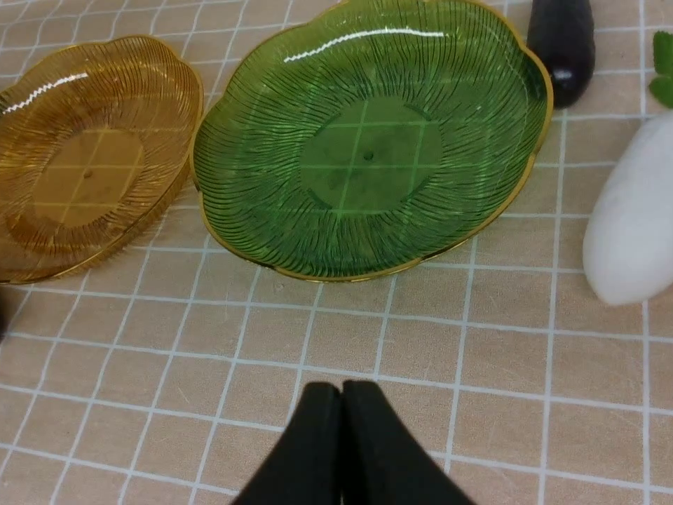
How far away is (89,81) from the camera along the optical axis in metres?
0.549

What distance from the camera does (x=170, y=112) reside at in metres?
0.521

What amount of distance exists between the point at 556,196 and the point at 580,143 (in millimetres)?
44

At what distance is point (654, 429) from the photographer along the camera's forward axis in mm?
332

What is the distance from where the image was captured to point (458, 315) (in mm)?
387

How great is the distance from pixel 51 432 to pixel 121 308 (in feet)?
0.303

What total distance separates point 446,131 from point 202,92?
0.198m

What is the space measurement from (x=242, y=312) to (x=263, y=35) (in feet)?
0.876

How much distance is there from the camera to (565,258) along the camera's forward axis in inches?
15.37

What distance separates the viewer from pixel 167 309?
433mm

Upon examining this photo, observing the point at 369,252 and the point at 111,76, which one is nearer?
the point at 369,252

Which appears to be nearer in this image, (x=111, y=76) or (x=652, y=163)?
(x=652, y=163)

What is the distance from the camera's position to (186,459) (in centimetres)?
37.9

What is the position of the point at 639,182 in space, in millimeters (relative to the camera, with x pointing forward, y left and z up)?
(358, -165, 38)

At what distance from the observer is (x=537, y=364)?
36.4 cm

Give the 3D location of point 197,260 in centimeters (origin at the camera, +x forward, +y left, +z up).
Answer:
(44.5, 9.8, -0.6)

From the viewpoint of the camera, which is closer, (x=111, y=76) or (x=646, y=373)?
(x=646, y=373)

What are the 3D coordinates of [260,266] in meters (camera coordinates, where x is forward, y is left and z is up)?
(0.419, 0.050, -0.009)

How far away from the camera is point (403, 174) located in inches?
17.49

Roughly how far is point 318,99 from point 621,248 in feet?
0.802

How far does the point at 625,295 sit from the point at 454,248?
0.332ft
